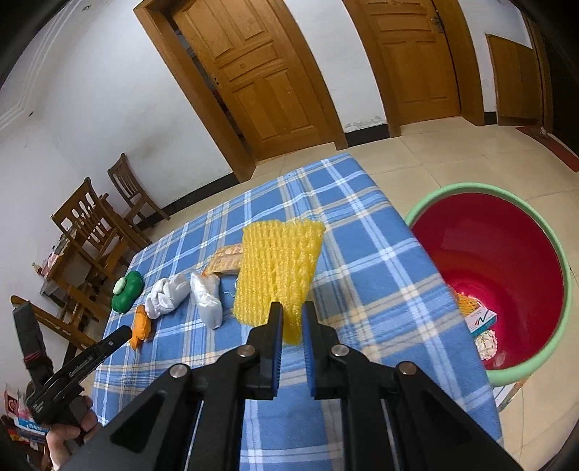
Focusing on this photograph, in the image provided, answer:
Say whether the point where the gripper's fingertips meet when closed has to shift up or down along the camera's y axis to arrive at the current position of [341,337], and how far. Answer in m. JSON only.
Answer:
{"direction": "down", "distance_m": 0.031}

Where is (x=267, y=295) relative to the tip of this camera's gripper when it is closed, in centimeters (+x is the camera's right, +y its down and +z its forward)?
(-1.5, -0.8, 1.1)

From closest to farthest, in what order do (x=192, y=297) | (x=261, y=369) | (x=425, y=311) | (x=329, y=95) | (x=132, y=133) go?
(x=261, y=369) < (x=425, y=311) < (x=192, y=297) < (x=329, y=95) < (x=132, y=133)

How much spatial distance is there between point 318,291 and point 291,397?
99mm

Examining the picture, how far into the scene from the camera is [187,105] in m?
1.349

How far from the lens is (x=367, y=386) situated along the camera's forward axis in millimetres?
56

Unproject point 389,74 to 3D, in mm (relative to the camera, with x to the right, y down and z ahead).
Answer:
(794, -1411, 1215)

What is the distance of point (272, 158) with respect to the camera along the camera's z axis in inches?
78.61

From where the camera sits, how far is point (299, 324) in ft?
0.409

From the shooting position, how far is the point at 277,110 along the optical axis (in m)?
1.624

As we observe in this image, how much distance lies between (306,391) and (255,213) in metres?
0.269

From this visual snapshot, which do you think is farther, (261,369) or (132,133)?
(132,133)

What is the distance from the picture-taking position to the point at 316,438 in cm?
11.7

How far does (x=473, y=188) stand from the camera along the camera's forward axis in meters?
0.212

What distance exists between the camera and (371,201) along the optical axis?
0.830 ft

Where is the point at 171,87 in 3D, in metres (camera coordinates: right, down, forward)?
(-0.940, -1.295, 1.207)

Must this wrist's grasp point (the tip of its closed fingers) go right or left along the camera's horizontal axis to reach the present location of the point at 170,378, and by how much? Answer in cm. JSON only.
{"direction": "left", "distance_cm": 4.1}

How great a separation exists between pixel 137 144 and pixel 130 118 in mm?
292

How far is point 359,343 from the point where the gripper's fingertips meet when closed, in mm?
68

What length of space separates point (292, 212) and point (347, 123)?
59.65 inches

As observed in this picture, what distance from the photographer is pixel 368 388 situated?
0.182 feet

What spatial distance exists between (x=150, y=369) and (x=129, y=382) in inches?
2.43

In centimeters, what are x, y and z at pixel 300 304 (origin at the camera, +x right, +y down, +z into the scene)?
(0.6, 3.1, 13.0)

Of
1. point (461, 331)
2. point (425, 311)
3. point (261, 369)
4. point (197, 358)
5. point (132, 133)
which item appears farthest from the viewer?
point (132, 133)

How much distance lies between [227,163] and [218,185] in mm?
271

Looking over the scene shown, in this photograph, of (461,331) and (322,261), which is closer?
(461,331)

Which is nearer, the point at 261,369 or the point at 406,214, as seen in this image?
the point at 261,369
